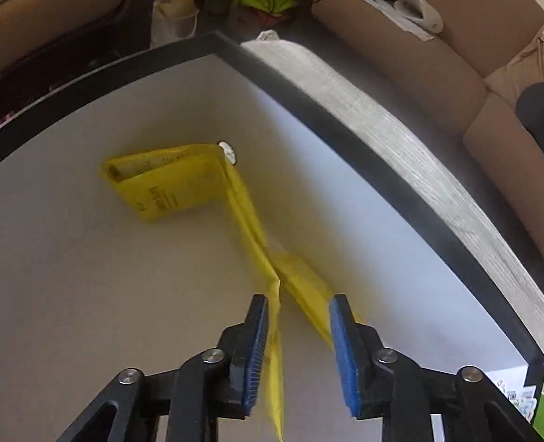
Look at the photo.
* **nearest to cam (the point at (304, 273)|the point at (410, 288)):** point at (410, 288)
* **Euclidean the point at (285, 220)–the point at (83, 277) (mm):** 137
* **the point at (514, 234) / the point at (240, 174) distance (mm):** 861
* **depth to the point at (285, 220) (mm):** 184
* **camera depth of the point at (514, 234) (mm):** 621
